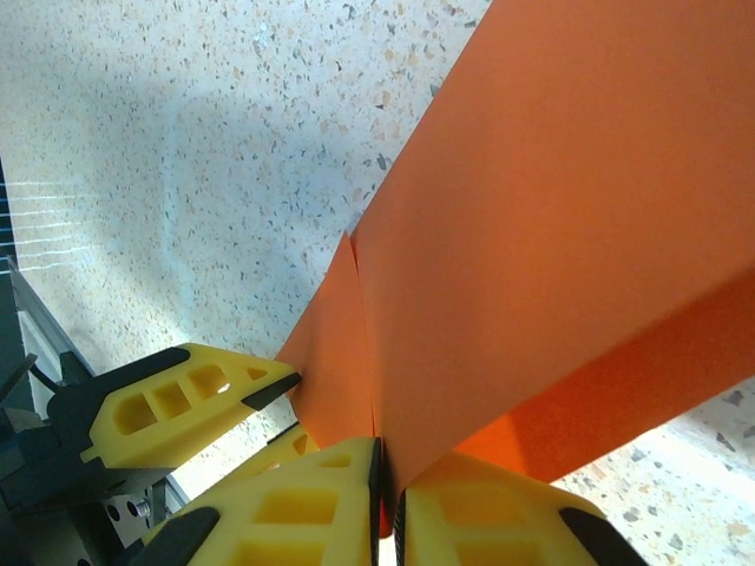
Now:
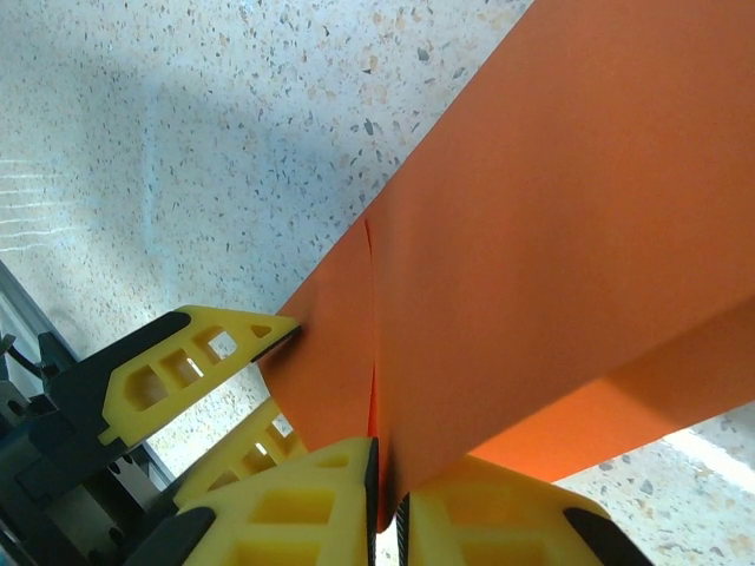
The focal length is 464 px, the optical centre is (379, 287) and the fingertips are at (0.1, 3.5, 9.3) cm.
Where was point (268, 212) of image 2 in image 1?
[282, 243]
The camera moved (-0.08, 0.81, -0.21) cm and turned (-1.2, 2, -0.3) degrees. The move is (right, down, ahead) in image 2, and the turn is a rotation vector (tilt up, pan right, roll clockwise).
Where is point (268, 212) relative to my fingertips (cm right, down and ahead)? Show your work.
In image 1: (282, 243)
Lens distortion: small
With the camera's turn undone = (282, 243) rotated by (1.2, -2, 0.3) degrees = (265, 232)
Disparity in y = 232 - 212 = 20 px
Pixels from centre = 232 - 287 = -55 px
Depth = (focal length · move down - pixels from centre · move ahead) / disparity = (464 · 0.81 - (-55) · (-0.21)) / 20 = (375.84 - 11.55) / 20 = 364.29 / 20 = 18.2 cm
Right of the camera = (x - centre x) · depth / focal length = (268 - 379) · 18.2 / 464 = -4.4 cm
Down from the camera = (y - centre y) · depth / focal length = (212 - 287) · 18.2 / 464 = -2.9 cm
Offset = (right, down, depth) - fingertips = (-4.4, -2.9, 18.2) - (0.1, 3.5, 9.3) = (-4.5, -6.4, 8.9) cm
Between the fingers? no
